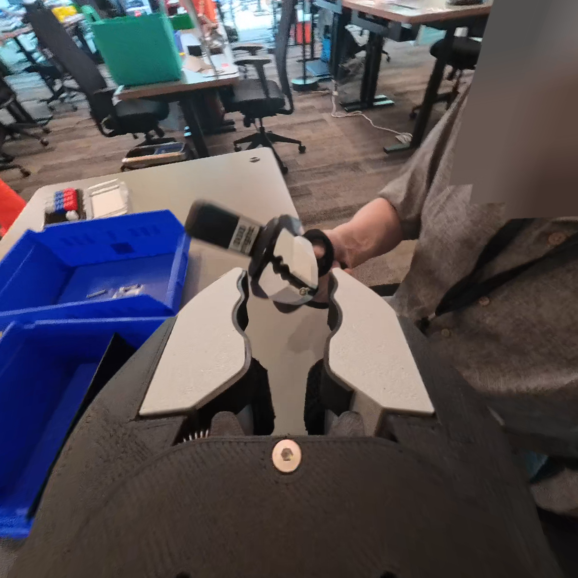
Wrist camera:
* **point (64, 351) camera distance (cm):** 38.7
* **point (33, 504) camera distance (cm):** 23.8
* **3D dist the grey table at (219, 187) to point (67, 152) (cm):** 315.1
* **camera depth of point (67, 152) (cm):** 262.8
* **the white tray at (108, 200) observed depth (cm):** 69.8
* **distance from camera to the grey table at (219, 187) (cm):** 70.3
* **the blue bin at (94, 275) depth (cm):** 52.5
